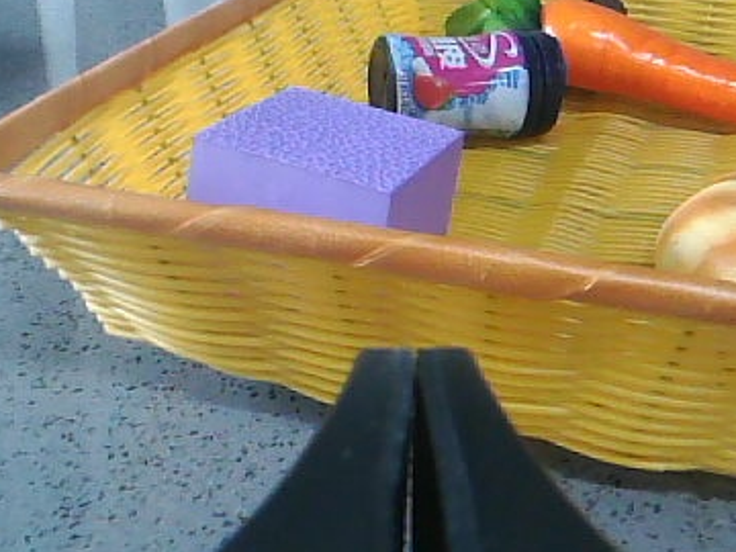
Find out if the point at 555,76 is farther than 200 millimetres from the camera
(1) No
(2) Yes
(2)

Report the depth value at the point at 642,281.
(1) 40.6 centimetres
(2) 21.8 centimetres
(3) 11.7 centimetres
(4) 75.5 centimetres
(2)

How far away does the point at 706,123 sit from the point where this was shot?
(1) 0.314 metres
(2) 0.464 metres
(2)

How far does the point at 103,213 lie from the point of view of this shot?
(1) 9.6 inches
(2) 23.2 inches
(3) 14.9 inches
(1)

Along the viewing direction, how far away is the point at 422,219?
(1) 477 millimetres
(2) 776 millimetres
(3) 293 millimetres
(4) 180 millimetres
(3)

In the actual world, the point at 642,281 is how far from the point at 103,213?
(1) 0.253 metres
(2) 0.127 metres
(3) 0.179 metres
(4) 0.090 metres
(2)

